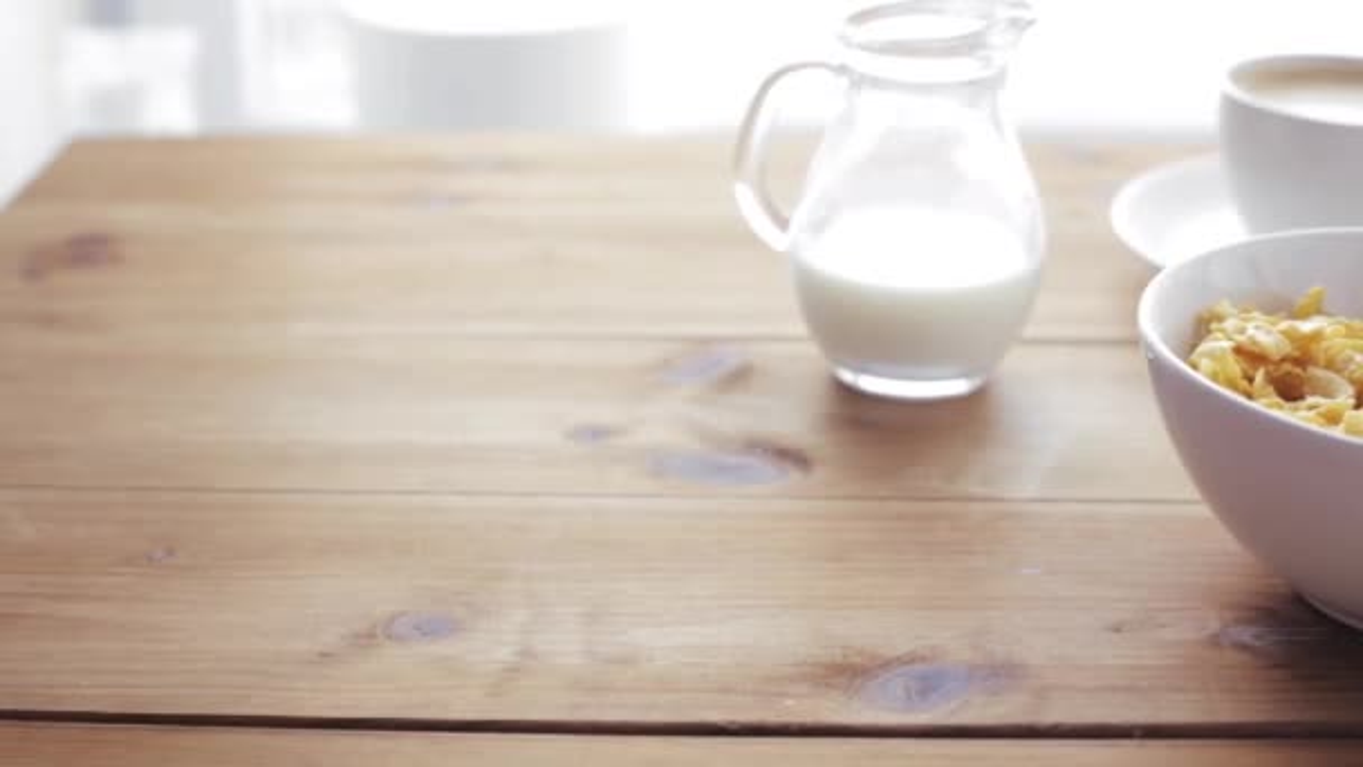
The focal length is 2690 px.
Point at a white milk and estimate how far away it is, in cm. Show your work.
Position in the image: (915, 292)
Edge pixels: (796, 290), (1034, 294)
Span in pixels = sqrt((1034 - 796)^2 + (294 - 290)^2) = 238 px
Physical span ≈ 7.8 cm
Depth = focal length * physical span / span in pixels = 2690 * 7.8 / 238 = 88.2 cm
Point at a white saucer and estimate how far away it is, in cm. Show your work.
Position in the image: (1175, 211)
Edge pixels: (1113, 227), (1229, 198)
Span in pixels = sqrt((1229 - 1113)^2 + (227 - 198)^2) = 120 px
Physical span ≈ 4.5 cm
Depth = focal length * physical span / span in pixels = 2690 * 4.5 / 120 = 100.9 cm
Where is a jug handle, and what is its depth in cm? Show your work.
Position in the image: (756, 158)
Edge pixels: (754, 232), (781, 68)
Span in pixels = sqrt((781 - 754)^2 + (232 - 68)^2) = 166 px
Physical span ≈ 5.6 cm
Depth = focal length * physical span / span in pixels = 2690 * 5.6 / 166 = 90.7 cm
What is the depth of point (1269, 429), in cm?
72.1
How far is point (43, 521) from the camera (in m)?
0.824
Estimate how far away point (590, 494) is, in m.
0.835
